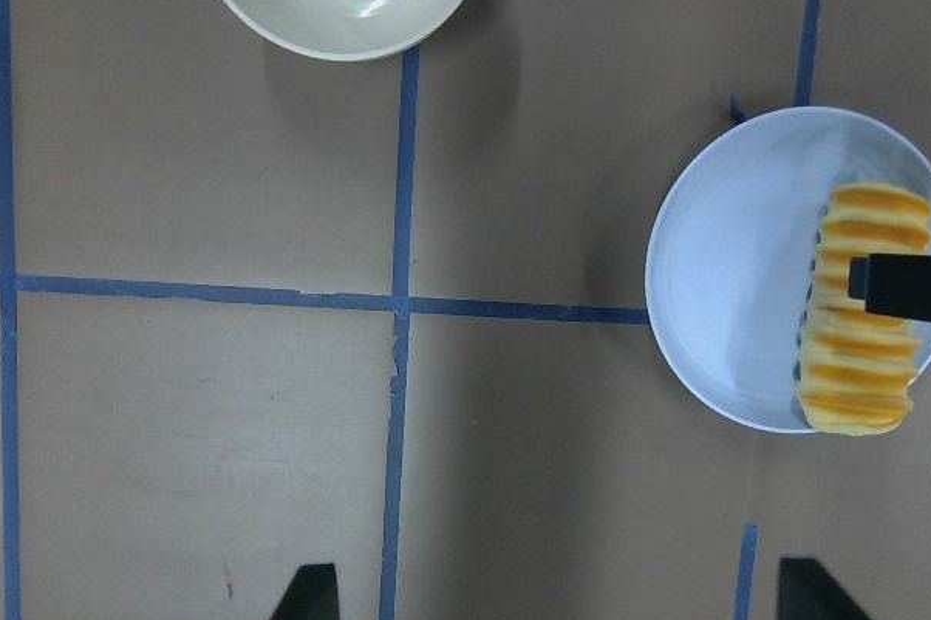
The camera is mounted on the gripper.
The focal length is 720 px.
Question: what's the side-to-side gap from the fingers to the bread
(in cm) Use signs: + is left.
Answer: -19.6

Question: Operator question: is the plate located at (729, 265) on the right of the gripper?
Answer: Yes.

Question: Along the gripper's pointing direction, would the plate located at (729, 265) lie beyond a 60 centimetres advance?
Answer: No.

Question: how much further forward from fingertips to the bread
(in cm)
Answer: 25.7

Question: Tell me the up/down offset of the bread relative to the end effector's line of sight in the wrist image. (in cm) Use signs: + is down.
Answer: -1.0

